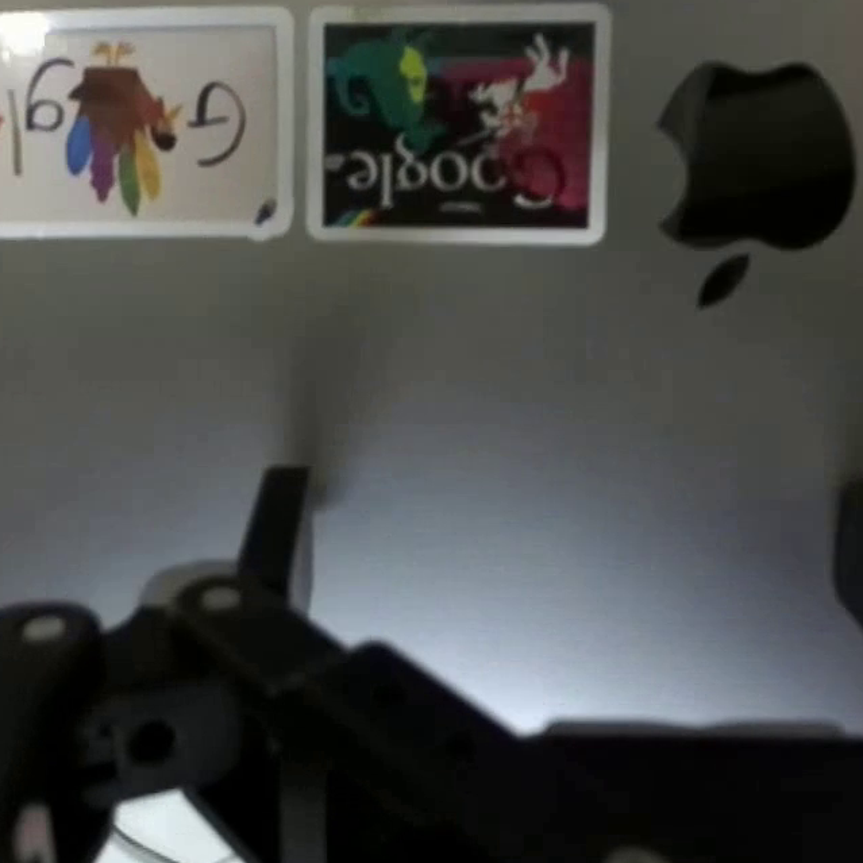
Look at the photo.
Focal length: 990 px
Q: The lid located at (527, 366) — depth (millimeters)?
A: Its depth is about 163 mm.
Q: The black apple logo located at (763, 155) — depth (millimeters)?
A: Its depth is about 154 mm.
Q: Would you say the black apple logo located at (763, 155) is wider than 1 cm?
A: yes
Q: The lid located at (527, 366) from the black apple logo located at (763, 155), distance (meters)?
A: Roughly 0.05 m in a straight line.
